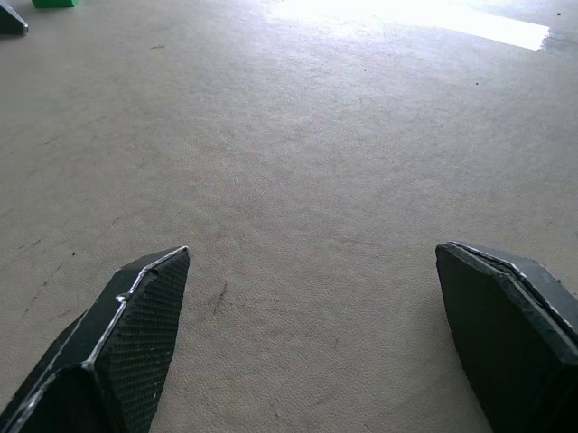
less depth (pixel (246, 89) vs pixel (437, 358)):
pixel (437, 358)
pixel (455, 316) z distance from camera:
0.08 meters
far object pixel (287, 400) vs pixel (49, 170):
pixel (49, 170)
Distance (pixel (287, 400), pixel (76, 238)):
0.09 meters
pixel (76, 238) camera depth:
0.12 meters
depth at pixel (563, 197):
0.13 meters
